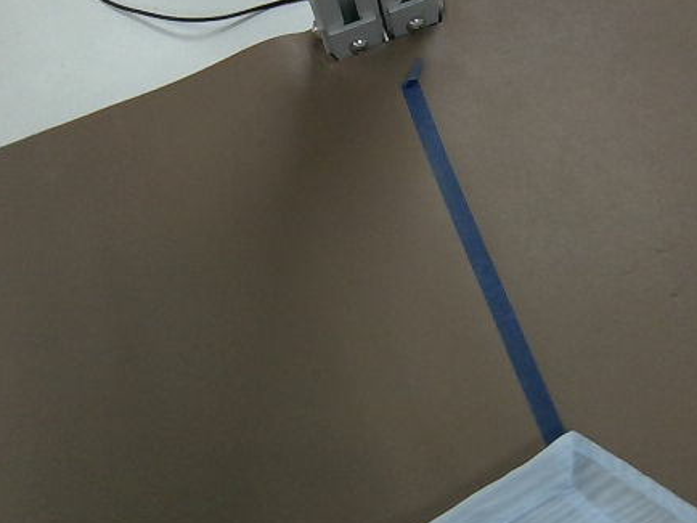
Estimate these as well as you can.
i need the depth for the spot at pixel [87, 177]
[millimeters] I'd say 412 millimeters.
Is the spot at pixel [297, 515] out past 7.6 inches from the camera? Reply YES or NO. YES
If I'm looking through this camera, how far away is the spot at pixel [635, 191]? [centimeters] 34.6 centimeters.
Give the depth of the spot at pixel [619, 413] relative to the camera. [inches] It's roughly 12.3 inches from the lens.
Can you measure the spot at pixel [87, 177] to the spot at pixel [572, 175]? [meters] ~0.257 meters
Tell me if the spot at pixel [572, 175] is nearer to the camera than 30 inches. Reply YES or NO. YES
